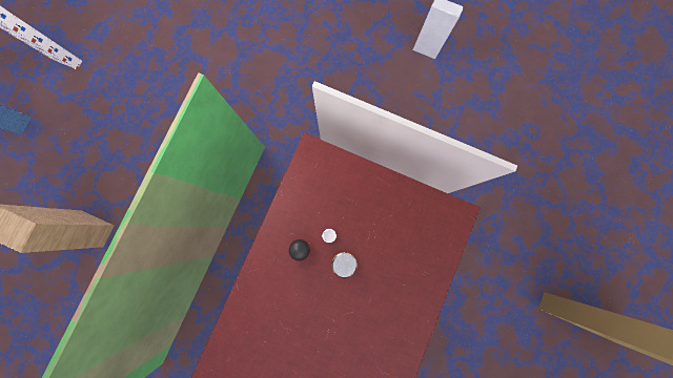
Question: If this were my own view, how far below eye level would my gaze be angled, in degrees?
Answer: Approximately 83°

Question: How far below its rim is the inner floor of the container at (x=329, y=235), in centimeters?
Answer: Approximately 1.7 centimeters

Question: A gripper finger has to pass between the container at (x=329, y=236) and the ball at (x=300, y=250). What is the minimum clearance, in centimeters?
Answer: Approximately 5.3 centimeters

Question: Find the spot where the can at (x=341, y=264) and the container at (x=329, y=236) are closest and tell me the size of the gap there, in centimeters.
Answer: Approximately 4.7 centimeters

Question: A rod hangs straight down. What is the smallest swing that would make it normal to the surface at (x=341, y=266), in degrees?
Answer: Approximately 0°

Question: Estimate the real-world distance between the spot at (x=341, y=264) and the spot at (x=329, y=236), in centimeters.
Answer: Approximately 10.4 centimeters

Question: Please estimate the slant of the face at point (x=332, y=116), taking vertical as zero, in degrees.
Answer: Approximately 0°

